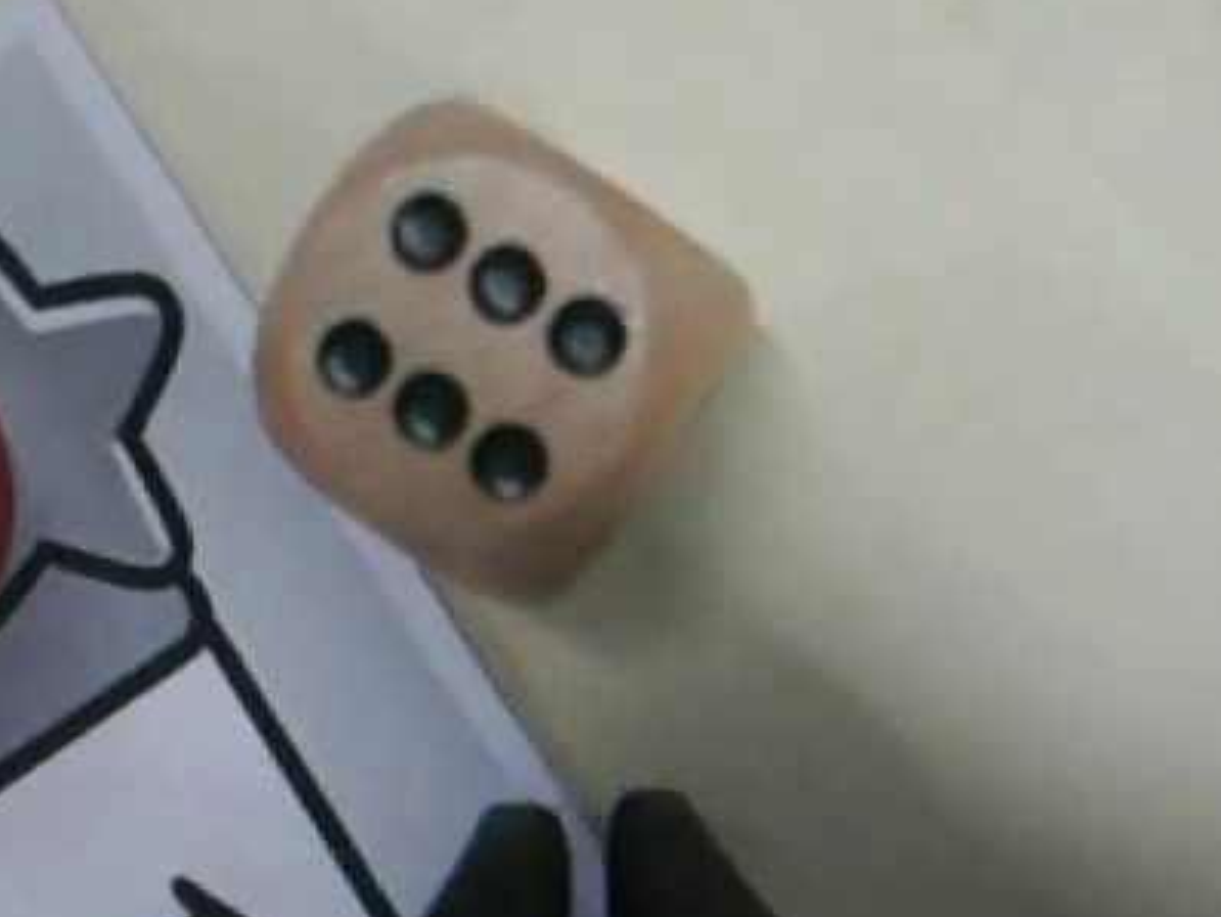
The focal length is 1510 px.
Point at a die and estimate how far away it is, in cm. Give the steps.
Position in the image: (489, 341)
Opposite edges: (305, 232), (655, 465)
Size in pixels = √((655 - 305)² + (465 - 232)²) = 420 px
Actual size ≈ 2.9 cm
Distance = focal length × actual size / size in pixels = 1510 × 2.9 / 420 = 10.4 cm
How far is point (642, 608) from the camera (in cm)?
13.3
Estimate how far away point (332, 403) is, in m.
0.10
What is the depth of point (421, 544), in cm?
10.6
